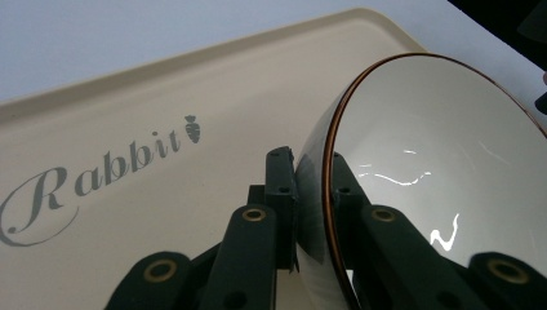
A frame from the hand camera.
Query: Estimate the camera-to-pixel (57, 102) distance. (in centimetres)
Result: Pixel (57, 102) sits about 14.5 cm away.
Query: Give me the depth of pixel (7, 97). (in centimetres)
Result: About 14.7 cm from the camera.
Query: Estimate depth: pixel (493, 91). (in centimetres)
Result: I'd estimate 10.7 cm.
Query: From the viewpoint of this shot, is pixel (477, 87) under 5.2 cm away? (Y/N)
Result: N
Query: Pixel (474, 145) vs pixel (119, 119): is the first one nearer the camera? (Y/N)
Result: Y
